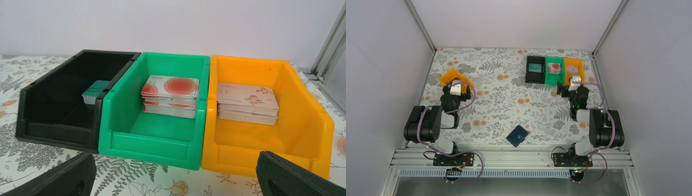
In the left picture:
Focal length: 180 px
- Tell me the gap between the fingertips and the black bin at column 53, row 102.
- About 26.0 centimeters.
